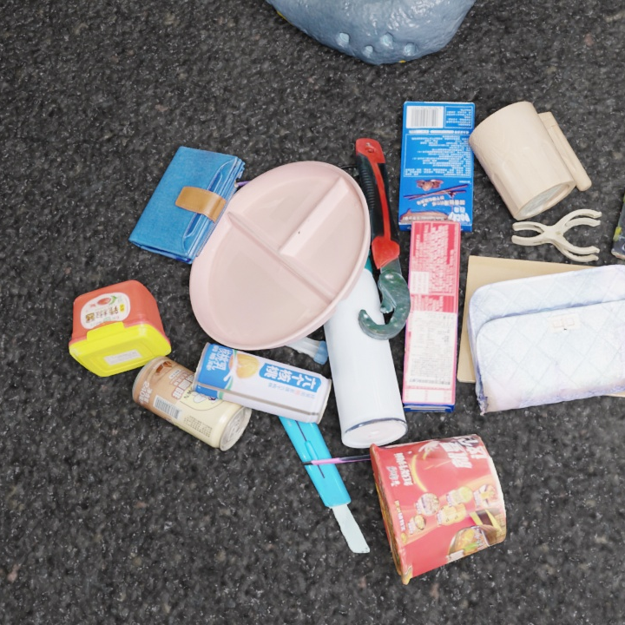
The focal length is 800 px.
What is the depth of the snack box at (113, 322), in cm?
87.2
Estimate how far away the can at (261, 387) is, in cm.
82.7
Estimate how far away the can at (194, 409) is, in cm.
85.3
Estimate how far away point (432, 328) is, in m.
0.840
